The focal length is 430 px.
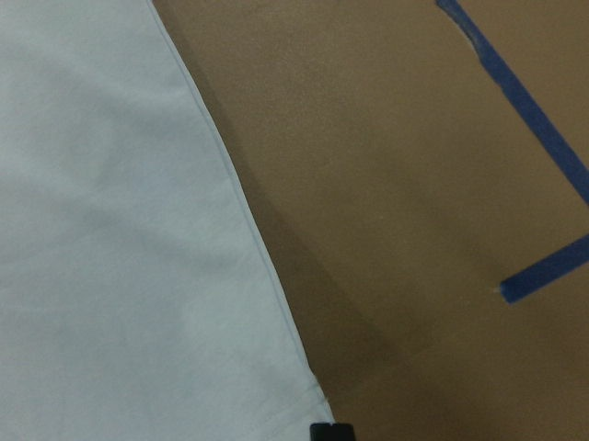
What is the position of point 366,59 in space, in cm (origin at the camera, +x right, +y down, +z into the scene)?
(3.8, -8.5, 22.6)

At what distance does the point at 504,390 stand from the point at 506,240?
0.066 metres

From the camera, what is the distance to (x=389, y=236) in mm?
203

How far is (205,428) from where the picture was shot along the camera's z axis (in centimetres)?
19.2

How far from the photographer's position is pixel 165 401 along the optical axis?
19.8 cm

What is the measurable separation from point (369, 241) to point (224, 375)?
92 millimetres

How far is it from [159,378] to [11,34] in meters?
0.225

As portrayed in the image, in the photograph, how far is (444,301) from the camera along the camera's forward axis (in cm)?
19.3

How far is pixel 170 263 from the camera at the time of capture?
212 mm

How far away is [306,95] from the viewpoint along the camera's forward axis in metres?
0.226

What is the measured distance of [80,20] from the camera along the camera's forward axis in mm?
254

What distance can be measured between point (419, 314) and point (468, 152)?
8.2 cm

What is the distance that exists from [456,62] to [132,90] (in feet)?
0.575

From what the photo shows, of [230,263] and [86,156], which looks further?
[86,156]

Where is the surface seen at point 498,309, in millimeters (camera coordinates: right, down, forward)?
(90, 40, 190)

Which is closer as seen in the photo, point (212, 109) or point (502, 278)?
point (502, 278)

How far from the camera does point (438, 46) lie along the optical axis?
0.731 ft

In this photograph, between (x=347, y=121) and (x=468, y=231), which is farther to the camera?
(x=347, y=121)

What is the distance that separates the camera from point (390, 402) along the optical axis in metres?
0.187

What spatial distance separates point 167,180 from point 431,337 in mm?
151

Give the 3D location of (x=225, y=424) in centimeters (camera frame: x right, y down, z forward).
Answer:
(-3.1, 9.3, 19.1)
